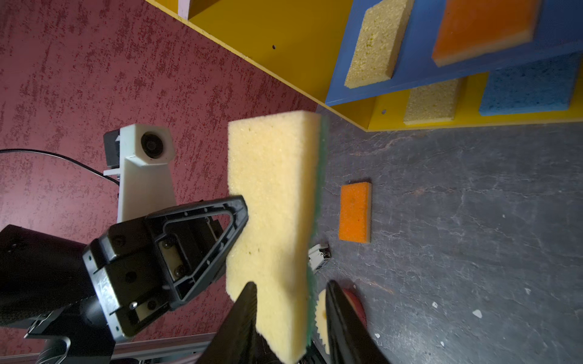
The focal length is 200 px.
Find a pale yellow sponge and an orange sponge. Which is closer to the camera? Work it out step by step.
Pale yellow sponge: at (274, 144), depth ≈ 10.5 cm
Orange sponge: at (355, 193), depth ≈ 44.2 cm
Compare the depths: 10.5 < 44.2
Closer to the camera: pale yellow sponge
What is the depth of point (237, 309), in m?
0.076
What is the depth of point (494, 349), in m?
0.243
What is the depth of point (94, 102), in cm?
47.0
